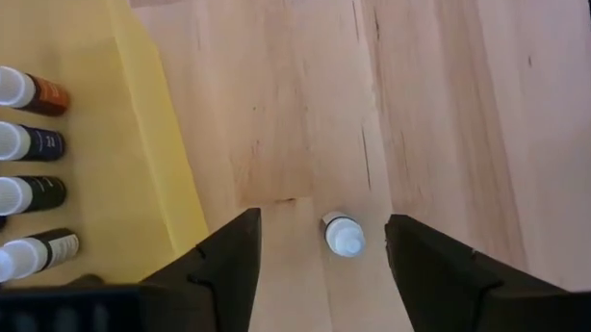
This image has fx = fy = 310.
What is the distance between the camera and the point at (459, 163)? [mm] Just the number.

186

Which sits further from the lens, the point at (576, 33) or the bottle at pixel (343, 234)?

point at (576, 33)

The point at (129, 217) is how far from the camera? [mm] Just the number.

178

